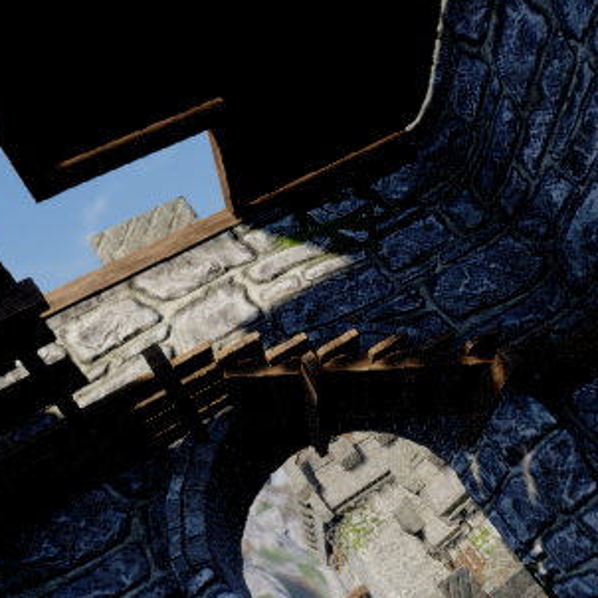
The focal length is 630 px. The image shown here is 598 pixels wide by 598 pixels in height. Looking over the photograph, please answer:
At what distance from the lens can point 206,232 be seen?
6.83m

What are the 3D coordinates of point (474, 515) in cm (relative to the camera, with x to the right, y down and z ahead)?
(683, 844, 2300)

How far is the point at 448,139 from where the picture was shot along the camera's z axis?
7.17 metres

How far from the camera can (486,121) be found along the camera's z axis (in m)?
6.56

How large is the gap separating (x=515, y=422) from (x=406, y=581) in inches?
1405

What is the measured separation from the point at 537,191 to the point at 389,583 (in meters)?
35.9

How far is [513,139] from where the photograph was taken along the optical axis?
628cm

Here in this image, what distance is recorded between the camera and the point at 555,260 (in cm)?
630

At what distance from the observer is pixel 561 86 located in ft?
17.9

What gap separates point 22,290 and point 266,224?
10.4ft

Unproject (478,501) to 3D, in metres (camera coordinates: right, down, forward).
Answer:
(2.14, 2.42, 7.07)

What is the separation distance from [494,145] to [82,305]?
14.1ft

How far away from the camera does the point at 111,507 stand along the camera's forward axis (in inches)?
213

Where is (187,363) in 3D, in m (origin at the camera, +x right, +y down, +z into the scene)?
(-0.78, 0.51, 4.87)

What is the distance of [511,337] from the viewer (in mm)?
6080

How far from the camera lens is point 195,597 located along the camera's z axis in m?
4.83

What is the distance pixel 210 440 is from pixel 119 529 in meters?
1.02
